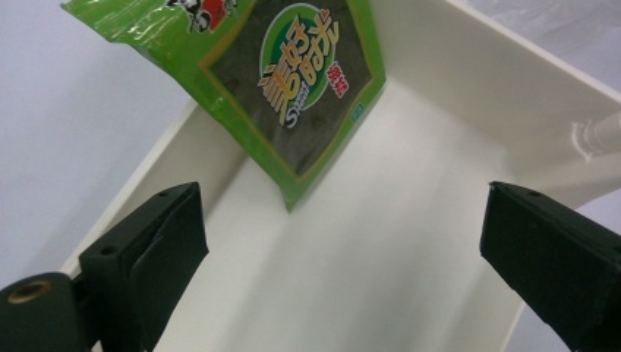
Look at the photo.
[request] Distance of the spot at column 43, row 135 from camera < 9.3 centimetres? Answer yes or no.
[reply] No
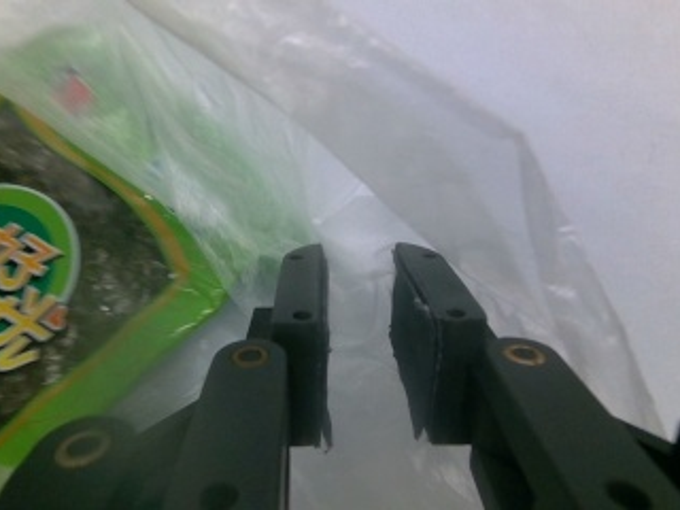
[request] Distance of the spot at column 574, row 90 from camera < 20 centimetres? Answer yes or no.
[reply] Yes
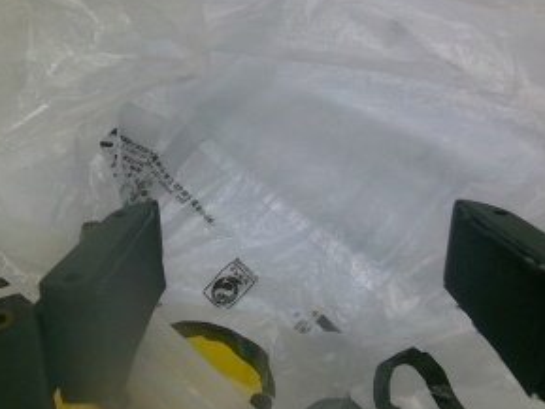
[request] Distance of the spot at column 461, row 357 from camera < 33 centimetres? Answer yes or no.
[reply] Yes
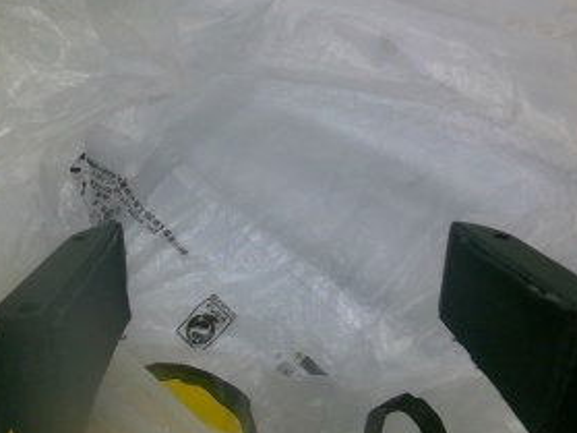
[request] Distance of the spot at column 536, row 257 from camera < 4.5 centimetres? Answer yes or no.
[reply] No
